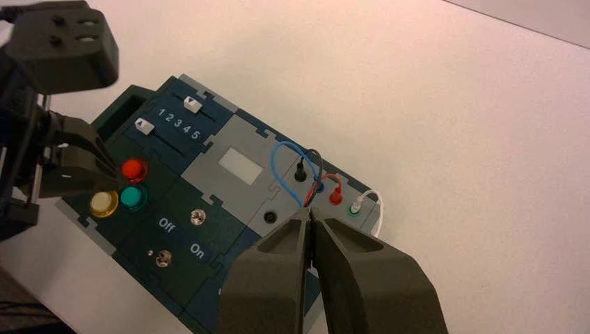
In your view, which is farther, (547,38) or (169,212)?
(547,38)

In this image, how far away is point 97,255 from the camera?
0.392 m

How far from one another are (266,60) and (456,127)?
1.035 ft

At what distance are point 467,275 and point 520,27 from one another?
428 millimetres

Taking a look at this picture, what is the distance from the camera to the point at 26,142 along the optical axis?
0.189 meters

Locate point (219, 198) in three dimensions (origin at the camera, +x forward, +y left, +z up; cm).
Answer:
(32.4, 7.8, -3.3)

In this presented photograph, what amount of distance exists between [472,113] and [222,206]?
1.260 feet

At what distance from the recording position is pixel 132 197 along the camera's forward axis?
324 millimetres

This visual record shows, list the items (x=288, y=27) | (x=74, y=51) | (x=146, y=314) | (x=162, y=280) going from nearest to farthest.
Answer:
(x=74, y=51), (x=162, y=280), (x=146, y=314), (x=288, y=27)

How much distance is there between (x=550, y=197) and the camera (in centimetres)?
38.5

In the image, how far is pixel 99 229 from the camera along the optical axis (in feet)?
1.052

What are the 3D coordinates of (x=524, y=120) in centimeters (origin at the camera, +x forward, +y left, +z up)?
(42.9, -34.3, 7.1)

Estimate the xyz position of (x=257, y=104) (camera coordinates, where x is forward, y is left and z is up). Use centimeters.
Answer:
(46.7, 5.3, 10.2)

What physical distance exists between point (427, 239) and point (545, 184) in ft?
0.595

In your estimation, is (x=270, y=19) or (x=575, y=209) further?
(x=270, y=19)

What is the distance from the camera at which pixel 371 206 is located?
1.004ft

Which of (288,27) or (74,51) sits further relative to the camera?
(288,27)

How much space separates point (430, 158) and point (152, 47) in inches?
19.64

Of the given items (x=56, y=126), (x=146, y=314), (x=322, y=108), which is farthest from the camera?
(x=322, y=108)

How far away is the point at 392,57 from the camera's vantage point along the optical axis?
1.591 feet

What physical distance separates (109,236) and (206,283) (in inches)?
4.79

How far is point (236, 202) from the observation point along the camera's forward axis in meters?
0.321

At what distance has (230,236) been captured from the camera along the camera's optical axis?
308 mm
